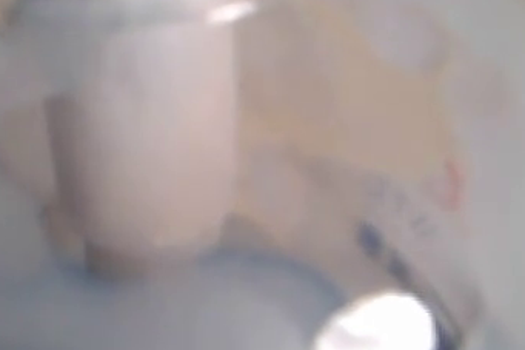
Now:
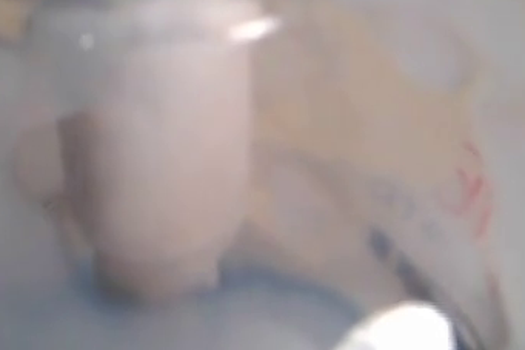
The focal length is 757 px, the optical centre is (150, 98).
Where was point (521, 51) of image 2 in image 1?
[508, 60]
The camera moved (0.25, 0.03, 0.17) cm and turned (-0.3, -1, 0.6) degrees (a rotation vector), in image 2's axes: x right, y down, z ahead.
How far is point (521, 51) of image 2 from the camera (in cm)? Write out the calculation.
In image 1: (508, 60)
Lens distortion: small
With the camera's turn undone = (508, 60) rotated by (0.3, 1, -0.6) degrees = (524, 52)
Disparity in x = 524 - 521 = 3 px, too small to triangulate
Depth ~ 40.8 cm
